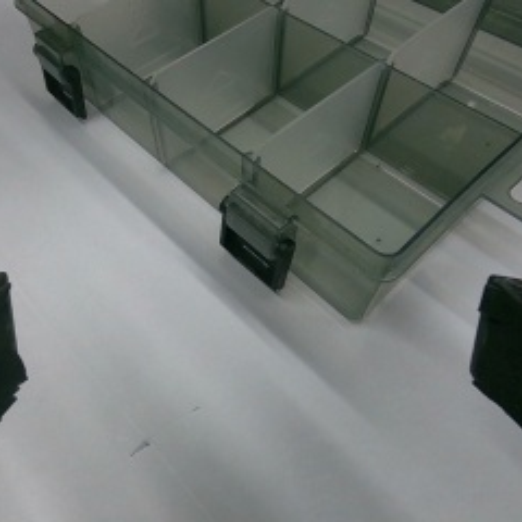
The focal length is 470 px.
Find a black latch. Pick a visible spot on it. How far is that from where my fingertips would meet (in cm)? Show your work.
Where the fingertips would meet: at (241, 287), depth: about 11.2 cm
Black latch: at (257, 233), depth: about 14.0 cm
Forward = object depth - fingertip depth = 14.0 - 11.2 = 2.8 cm
Right of the fingertips: about 0.7 cm
Down from the fingertips: about -1.4 cm
Distance = sqrt(forward^2 + right^2 + down^2) = sqrt(2.8^2 + 0.7^2 + (-1.4)^2) = 3.2 cm
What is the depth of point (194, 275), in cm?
16.4
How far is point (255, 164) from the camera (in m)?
0.131
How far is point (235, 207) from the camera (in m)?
0.141
